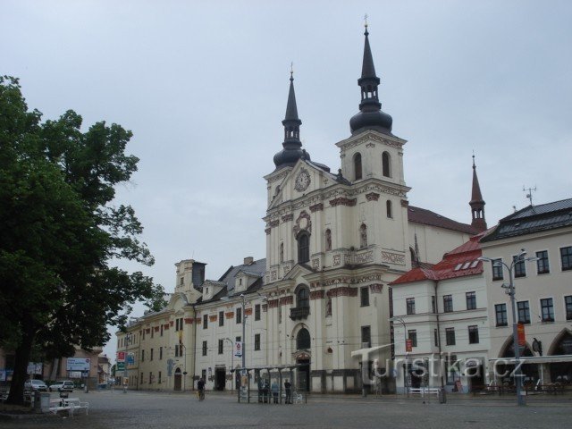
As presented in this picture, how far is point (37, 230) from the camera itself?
24406 mm

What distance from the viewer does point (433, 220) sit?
76.4 m

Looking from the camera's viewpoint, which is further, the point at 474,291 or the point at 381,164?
the point at 381,164

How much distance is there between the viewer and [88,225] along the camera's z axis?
1109 inches

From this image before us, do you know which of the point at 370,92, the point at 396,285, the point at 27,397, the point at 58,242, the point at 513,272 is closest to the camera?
the point at 58,242

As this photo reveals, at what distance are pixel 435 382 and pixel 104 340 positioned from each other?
103 ft

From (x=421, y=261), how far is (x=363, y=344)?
1416 centimetres

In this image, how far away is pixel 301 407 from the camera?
115ft

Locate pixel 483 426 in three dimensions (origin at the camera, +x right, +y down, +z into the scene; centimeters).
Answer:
(563, 606, 1912)

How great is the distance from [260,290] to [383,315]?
56.6ft

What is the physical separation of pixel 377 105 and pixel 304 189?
1154 centimetres

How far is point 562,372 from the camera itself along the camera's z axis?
44969mm

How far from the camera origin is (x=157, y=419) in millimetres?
24859

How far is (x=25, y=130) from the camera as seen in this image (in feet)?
102

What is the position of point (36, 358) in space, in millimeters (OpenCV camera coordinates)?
(-22441, 12967, 60188)

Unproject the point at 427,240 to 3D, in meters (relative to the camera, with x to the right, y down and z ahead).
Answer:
(15.49, 2.88, 73.25)

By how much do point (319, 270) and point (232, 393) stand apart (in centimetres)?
1533

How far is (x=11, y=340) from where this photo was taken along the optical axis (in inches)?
1187

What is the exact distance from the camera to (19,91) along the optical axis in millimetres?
28438

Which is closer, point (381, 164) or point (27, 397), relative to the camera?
point (27, 397)

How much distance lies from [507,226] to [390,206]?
59.1 ft

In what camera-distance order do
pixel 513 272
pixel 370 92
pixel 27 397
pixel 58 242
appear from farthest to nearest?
1. pixel 370 92
2. pixel 513 272
3. pixel 27 397
4. pixel 58 242
